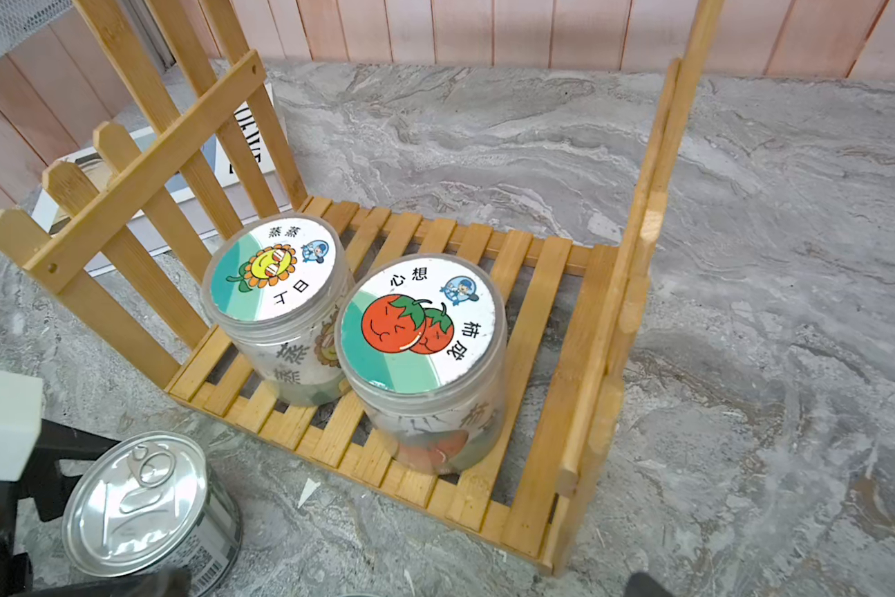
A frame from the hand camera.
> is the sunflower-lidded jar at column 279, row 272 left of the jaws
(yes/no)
Yes
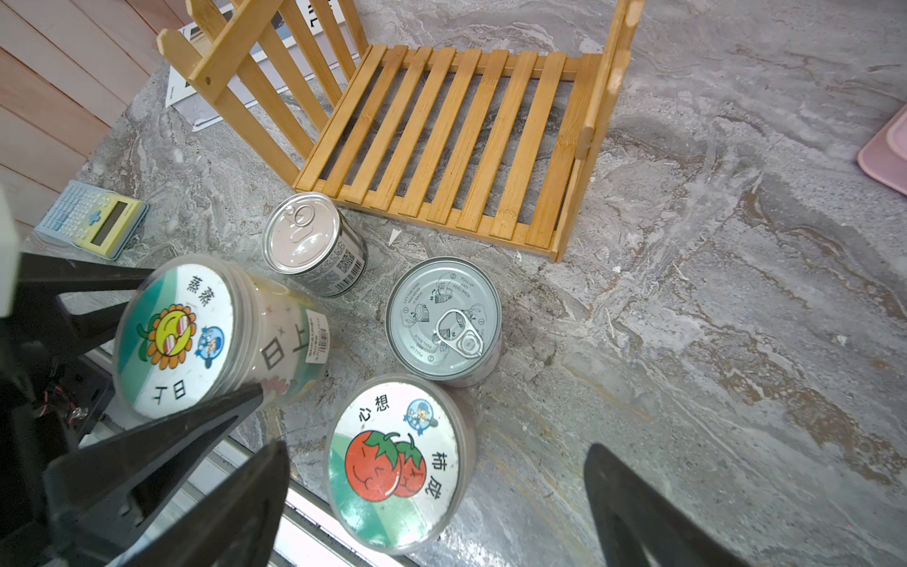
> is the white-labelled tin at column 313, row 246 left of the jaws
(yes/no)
Yes
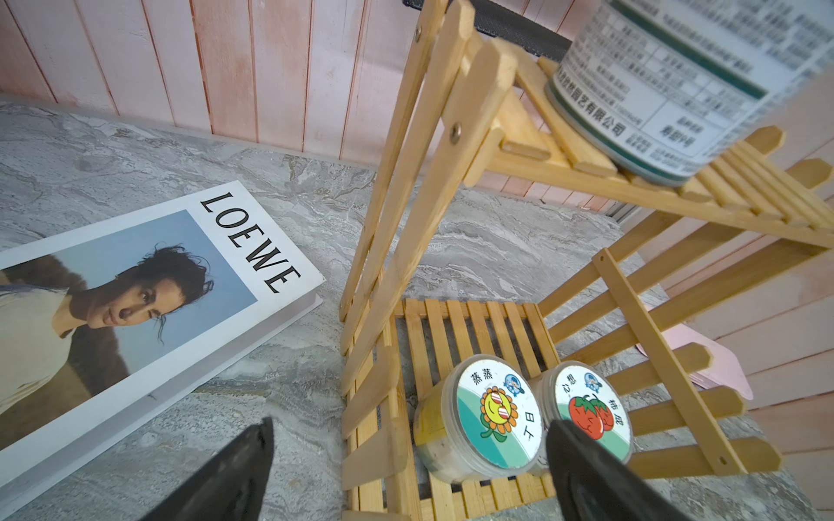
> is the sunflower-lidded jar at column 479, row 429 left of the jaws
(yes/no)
No
